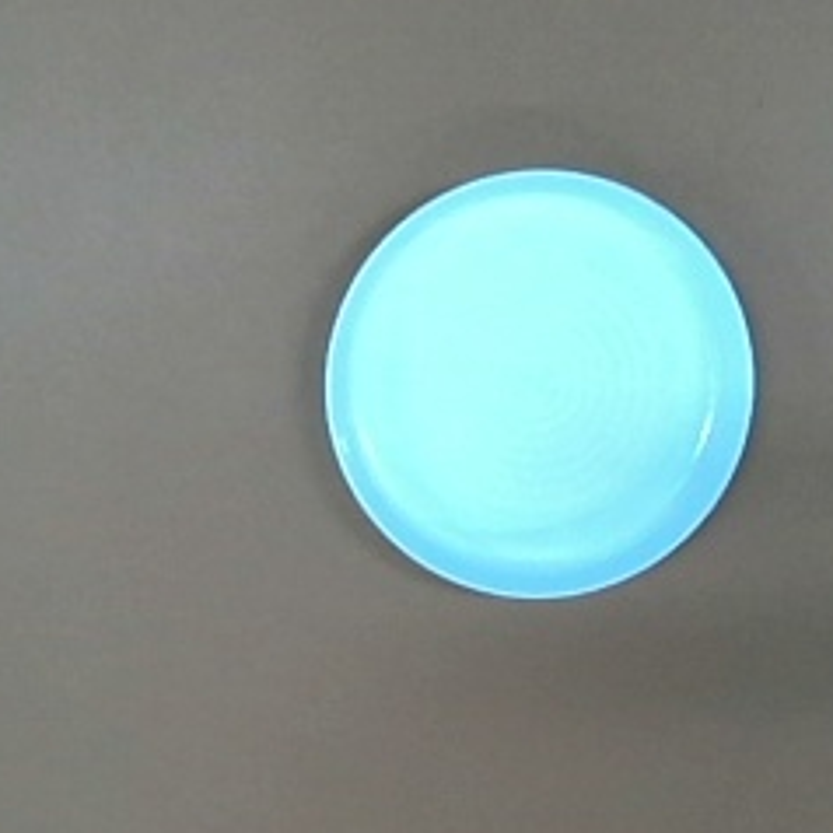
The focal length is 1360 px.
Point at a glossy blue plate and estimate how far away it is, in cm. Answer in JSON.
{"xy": [537, 390], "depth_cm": 60.3}
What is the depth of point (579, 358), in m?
0.60
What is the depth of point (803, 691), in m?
0.62
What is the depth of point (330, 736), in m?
0.63
